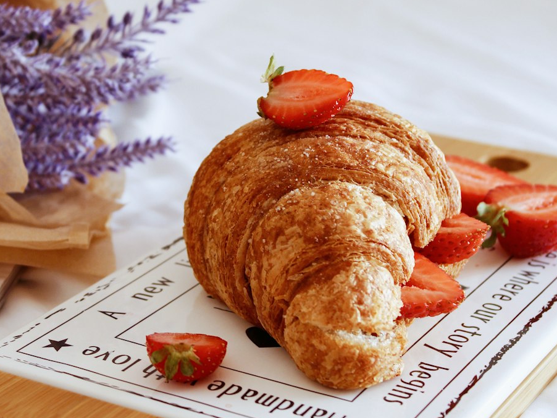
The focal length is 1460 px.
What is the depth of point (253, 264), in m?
0.547
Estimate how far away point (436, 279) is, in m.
0.556
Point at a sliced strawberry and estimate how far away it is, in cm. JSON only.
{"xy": [302, 96], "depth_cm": 57.0}
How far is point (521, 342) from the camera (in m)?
0.553
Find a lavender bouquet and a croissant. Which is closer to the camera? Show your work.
Lavender bouquet: pixel (78, 80), depth ~ 67.2 cm
Croissant: pixel (320, 234), depth ~ 52.7 cm
Depths: 52.7 < 67.2
Closer to the camera: croissant
